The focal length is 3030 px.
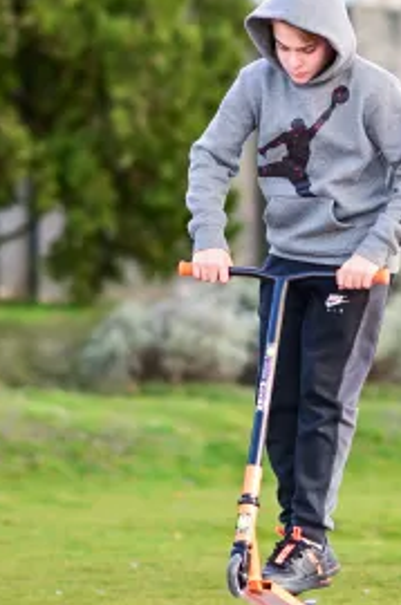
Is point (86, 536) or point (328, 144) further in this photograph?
point (86, 536)

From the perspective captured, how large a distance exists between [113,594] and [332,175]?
10.5 feet

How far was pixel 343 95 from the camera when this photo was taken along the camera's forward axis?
8326mm

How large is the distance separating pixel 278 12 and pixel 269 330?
87 cm

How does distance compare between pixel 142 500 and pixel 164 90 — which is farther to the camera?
pixel 164 90

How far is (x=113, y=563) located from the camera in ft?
40.6

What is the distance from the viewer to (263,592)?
7988mm

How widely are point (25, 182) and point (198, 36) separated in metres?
2.00

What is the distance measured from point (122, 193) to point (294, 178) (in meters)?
15.6

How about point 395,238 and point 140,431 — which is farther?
point 140,431

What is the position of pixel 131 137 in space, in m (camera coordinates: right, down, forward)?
(-0.54, -1.27, 23.34)

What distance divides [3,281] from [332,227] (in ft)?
60.4

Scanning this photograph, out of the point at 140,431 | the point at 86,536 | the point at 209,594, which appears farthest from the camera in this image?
the point at 140,431

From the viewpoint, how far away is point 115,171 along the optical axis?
77.7 ft

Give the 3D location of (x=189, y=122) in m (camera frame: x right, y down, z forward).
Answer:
(-0.09, -1.40, 23.50)

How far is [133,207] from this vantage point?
23.9m

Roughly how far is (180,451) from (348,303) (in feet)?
32.0

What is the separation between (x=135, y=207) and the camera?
23855 millimetres

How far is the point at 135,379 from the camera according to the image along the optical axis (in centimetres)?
2113

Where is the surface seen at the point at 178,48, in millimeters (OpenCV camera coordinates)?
(-175, -1976, 23530)

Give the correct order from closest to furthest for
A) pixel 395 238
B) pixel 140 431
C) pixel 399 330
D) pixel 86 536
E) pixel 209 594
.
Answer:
pixel 395 238, pixel 209 594, pixel 86 536, pixel 140 431, pixel 399 330

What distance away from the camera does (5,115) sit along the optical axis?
23250mm

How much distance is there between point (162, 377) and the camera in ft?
69.5
